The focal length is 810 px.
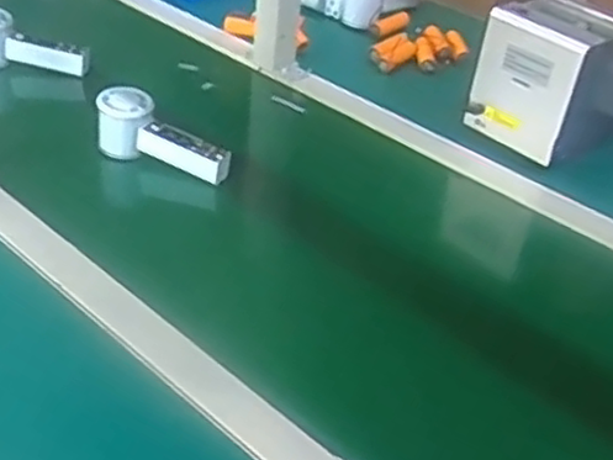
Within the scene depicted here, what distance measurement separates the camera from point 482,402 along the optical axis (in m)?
1.058

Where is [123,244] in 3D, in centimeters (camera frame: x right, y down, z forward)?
(-27.8, 2.3, 123.0)

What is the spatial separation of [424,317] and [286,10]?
0.440 m

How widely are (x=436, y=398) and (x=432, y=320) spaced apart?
4.26 inches

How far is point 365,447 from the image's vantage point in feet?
3.804

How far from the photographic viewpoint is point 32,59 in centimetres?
99.5

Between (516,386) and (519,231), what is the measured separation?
201 mm

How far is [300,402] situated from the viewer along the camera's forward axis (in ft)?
3.945

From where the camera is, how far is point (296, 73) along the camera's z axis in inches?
42.25

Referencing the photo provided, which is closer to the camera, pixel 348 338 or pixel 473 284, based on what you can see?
pixel 473 284

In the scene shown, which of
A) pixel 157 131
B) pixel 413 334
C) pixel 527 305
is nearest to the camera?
pixel 157 131

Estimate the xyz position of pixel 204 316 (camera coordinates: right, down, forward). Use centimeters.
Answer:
(-15.6, 13.2, 122.9)

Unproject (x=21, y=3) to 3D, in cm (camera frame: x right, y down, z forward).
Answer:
(-48.7, -38.7, 139.1)

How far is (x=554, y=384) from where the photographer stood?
3.249ft

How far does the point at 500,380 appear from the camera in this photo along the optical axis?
1042 millimetres

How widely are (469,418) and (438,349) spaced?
0.325 feet

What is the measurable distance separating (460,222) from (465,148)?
9.9 centimetres

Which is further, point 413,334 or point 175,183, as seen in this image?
point 413,334

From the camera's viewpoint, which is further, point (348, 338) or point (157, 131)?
point (348, 338)

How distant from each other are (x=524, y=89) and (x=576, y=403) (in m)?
0.379

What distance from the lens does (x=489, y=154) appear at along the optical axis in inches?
38.17

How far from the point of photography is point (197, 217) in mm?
1201

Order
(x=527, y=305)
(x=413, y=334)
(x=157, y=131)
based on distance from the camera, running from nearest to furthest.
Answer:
1. (x=157, y=131)
2. (x=527, y=305)
3. (x=413, y=334)
